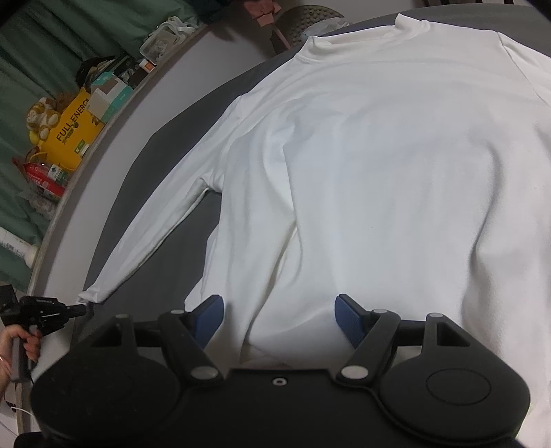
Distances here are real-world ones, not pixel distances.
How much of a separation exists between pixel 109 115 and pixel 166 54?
0.407 meters

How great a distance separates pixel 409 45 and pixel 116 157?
75.6cm

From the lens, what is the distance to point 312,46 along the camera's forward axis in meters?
0.304

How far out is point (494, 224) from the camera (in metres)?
0.115

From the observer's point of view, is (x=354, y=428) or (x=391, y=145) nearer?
(x=354, y=428)

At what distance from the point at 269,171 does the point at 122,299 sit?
312 mm

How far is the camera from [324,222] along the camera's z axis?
0.184m

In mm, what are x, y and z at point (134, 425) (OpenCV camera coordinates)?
(-30, 39, 36)

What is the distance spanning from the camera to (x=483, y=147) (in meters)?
0.135

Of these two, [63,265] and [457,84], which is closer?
[457,84]

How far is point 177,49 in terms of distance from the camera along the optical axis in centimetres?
77.7

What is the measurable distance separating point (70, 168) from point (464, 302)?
120.3 cm

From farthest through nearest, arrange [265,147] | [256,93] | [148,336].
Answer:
1. [256,93]
2. [265,147]
3. [148,336]

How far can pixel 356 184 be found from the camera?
187 millimetres

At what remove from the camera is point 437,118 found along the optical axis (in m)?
0.169

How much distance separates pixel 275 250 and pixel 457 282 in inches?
4.99

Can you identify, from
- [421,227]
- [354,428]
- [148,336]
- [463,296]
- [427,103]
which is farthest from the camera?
[427,103]

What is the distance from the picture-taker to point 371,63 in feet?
0.811

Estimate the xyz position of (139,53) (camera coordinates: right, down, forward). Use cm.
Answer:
(-73.0, -95.6, 93.1)

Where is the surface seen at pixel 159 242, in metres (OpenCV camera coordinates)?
(-0.169, 0.007, 0.335)

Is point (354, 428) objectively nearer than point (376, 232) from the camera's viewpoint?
Yes

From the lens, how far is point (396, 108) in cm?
19.7

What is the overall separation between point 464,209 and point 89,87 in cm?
142.3
